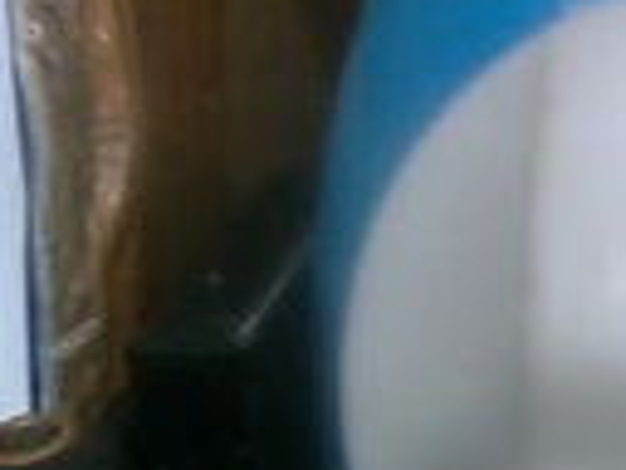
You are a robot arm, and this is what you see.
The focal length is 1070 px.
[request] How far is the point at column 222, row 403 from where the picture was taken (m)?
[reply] 0.071 metres from the camera.
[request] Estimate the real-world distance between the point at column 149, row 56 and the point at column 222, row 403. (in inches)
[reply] About 1.2 inches, straight-line.
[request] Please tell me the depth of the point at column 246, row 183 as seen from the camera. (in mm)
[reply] Close to 96 millimetres.
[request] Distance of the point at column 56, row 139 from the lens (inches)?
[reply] Depth: 3.3 inches.
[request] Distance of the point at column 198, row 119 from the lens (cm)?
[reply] Roughly 8.7 centimetres.
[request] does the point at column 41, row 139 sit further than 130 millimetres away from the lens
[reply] No
